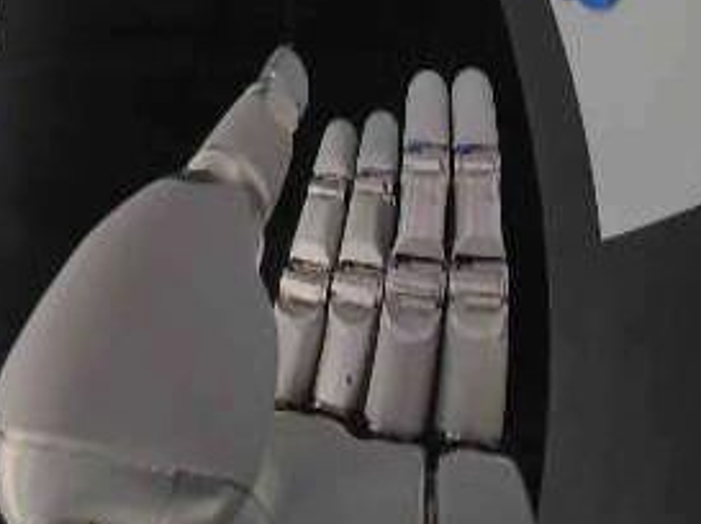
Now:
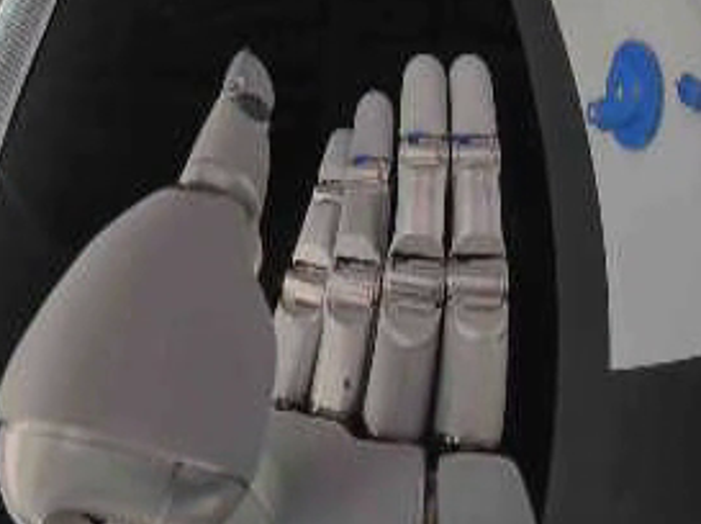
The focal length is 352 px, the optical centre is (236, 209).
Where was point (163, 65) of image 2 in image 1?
[116, 25]
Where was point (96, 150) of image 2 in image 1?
[59, 125]
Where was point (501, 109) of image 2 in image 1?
[464, 9]
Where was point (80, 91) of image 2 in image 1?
[36, 70]
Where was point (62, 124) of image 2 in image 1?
[23, 108]
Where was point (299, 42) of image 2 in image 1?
out of view
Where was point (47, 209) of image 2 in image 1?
[19, 196]
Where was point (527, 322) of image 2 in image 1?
[510, 216]
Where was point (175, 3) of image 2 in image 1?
out of view
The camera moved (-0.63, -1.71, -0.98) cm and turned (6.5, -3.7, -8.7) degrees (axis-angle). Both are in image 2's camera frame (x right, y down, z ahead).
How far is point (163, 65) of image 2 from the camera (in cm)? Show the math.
Same point in image 1: (116, 25)
Lens distortion: too large to triangulate
Depth ≈ 105.7 cm
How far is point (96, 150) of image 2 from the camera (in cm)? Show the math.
Same point in image 1: (59, 125)
Lens distortion: too large to triangulate
Depth ≈ 109.4 cm
